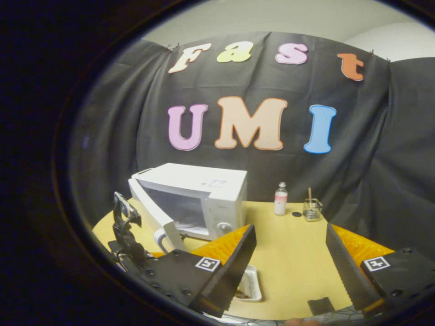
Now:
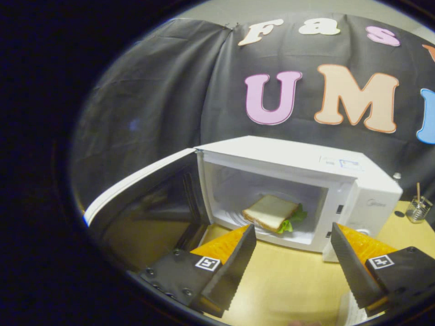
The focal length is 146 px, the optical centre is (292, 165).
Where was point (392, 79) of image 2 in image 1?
[281, 102]
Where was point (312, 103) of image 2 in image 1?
[214, 131]
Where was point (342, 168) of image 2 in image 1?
[208, 186]
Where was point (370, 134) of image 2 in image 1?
[263, 152]
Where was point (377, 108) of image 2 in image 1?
[265, 130]
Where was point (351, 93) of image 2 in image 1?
[242, 121]
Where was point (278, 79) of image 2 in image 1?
[190, 111]
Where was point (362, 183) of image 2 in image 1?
[211, 196]
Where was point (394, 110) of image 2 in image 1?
[281, 130]
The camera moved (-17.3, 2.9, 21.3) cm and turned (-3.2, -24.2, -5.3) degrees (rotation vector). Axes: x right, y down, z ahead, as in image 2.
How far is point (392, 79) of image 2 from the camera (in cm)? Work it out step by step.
Match in image 1: (281, 102)
Lens distortion: too large to triangulate
Depth by eye ≈ 42.8 cm
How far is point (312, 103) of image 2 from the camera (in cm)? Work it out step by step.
Match in image 1: (214, 131)
Lens distortion: too large to triangulate
Depth by eye ≈ 58.1 cm
